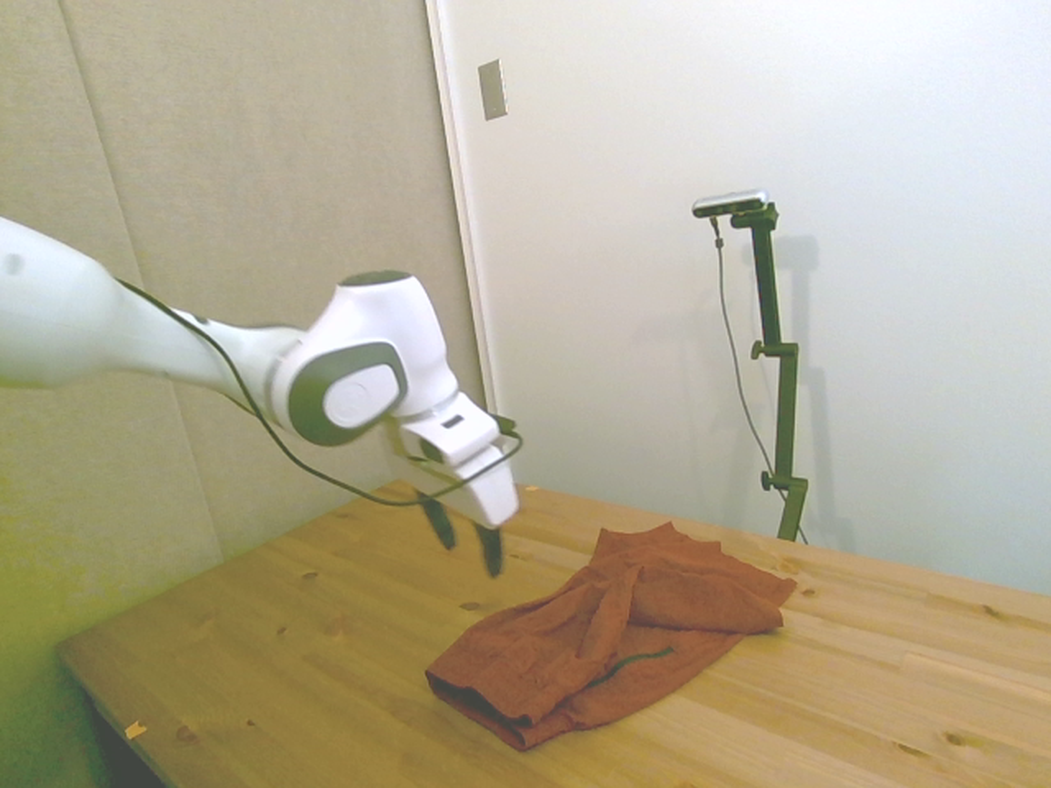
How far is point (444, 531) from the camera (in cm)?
76.6
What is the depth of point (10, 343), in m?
0.381
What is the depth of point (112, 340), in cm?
45.8
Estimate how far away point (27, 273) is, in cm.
38.3
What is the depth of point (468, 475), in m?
0.602
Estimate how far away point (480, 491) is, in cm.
60.8
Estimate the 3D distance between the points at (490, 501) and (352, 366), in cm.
18.6
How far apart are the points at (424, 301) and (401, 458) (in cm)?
20.5
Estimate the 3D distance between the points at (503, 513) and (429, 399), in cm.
13.2
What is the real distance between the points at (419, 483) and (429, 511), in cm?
5.3
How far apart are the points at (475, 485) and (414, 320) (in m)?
0.163
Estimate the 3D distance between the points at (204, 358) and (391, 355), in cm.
17.0
